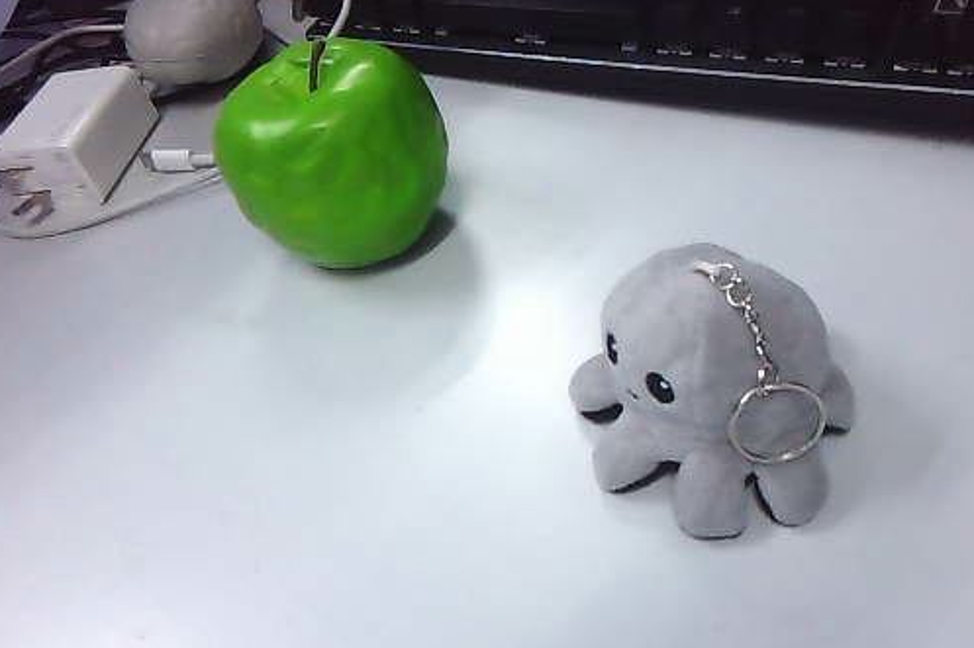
Can you see whether the octopus or the green apple is farther from the camera?
the green apple

Planning a pinch grasp: is the octopus narrower than the 4 inches finger gap? (Y/N)
Y

Roughly how far is the green apple at x=334, y=153 from the table at x=253, y=515 in the actual scene? Use inches. Round it.
5 inches

